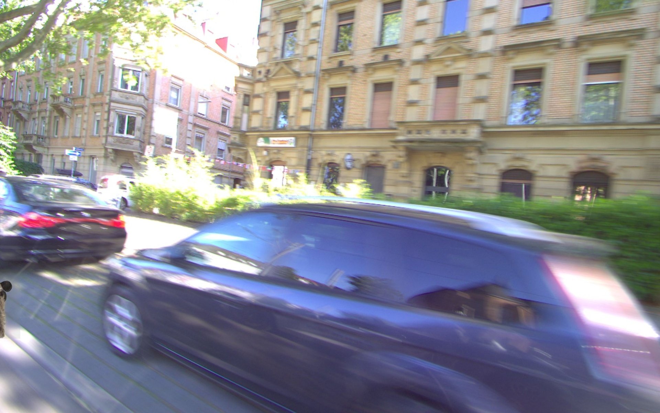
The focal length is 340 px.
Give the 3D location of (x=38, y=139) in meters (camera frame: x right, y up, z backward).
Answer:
(-28.82, 7.25, -33.39)

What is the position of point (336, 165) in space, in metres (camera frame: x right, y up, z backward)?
(0.27, 2.51, -17.60)

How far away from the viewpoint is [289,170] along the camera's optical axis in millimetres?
18577

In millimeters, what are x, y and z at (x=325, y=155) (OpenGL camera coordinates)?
(-326, 3037, -17679)

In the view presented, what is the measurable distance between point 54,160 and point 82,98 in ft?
23.6

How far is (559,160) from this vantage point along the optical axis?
492 inches

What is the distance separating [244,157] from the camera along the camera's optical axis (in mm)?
20452

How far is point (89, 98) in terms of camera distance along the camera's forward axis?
98.4ft

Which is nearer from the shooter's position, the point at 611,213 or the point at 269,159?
the point at 611,213

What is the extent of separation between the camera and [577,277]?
146cm

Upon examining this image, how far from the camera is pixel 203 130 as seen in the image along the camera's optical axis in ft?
111

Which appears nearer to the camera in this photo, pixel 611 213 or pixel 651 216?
pixel 651 216

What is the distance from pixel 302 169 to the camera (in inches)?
712

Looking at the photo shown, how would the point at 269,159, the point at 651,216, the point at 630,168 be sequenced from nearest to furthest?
the point at 651,216
the point at 630,168
the point at 269,159

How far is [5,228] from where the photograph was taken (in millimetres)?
4827

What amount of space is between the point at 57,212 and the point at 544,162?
14472 mm

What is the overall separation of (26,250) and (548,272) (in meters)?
6.17

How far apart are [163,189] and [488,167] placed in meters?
13.6

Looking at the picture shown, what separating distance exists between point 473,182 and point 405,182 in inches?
113

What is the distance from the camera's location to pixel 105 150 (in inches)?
1112

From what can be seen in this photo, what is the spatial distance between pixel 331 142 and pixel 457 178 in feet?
21.6

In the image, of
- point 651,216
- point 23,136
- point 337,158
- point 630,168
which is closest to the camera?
point 651,216

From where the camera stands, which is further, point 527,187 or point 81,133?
point 81,133
